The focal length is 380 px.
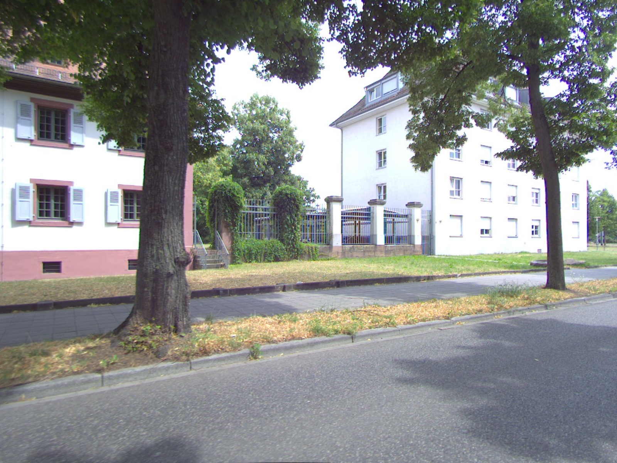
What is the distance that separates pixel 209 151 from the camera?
10652 mm

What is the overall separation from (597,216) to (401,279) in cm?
7548

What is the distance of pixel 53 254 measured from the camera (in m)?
14.5

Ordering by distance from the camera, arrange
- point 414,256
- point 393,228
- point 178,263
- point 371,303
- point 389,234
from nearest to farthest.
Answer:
point 178,263, point 371,303, point 414,256, point 389,234, point 393,228

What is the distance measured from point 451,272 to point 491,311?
250 inches

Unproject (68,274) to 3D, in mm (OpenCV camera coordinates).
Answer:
(-7687, 1339, 11848)

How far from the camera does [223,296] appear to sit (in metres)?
8.01

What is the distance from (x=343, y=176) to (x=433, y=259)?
1705cm

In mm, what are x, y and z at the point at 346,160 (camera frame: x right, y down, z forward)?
(3448, -6290, 35242)

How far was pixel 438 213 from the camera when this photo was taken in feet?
90.2

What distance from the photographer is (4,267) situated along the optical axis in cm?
1354

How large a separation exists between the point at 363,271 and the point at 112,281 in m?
8.32

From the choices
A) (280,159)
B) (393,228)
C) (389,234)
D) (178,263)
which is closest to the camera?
(178,263)

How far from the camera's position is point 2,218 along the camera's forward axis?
13608 mm

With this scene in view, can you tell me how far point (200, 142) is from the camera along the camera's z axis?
10653mm

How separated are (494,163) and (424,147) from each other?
881 inches

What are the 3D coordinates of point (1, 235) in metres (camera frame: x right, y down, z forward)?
(-11.36, 0.14, 13.60)

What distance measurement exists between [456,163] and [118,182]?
75.9ft

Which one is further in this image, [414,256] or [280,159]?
[280,159]

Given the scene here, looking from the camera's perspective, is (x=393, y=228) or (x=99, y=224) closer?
(x=99, y=224)

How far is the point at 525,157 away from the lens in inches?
473

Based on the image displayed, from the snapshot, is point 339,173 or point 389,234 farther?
point 339,173

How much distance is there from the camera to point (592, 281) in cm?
1226
